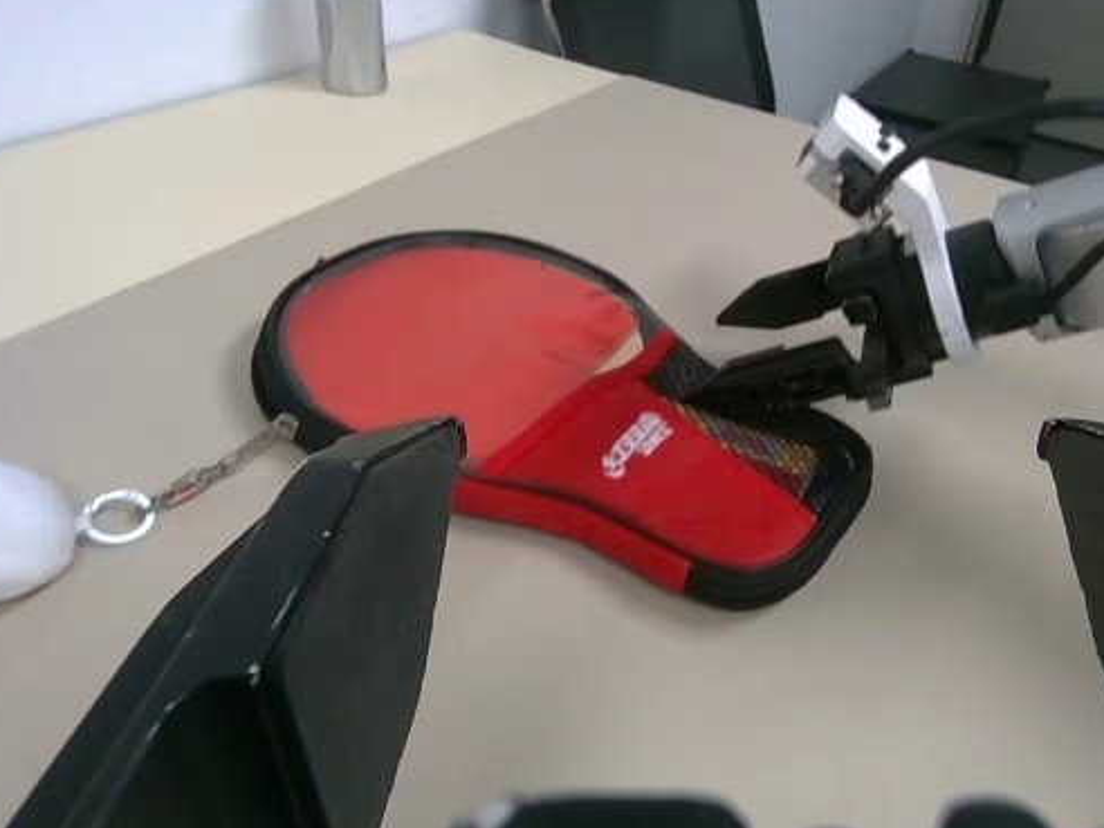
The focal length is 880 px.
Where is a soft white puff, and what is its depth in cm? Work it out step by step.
Position in the image: (19, 514)
Edge pixels: (21, 467), (21, 593)
Size in pixels = 593 − 467 = 126 px
True size ≈ 4.2 cm
Depth = focal length × true size ÷ size in pixels = 880 × 4.2 ÷ 126 = 29.3 cm
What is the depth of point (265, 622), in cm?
6.0
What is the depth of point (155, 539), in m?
0.314
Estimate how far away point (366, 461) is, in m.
0.078
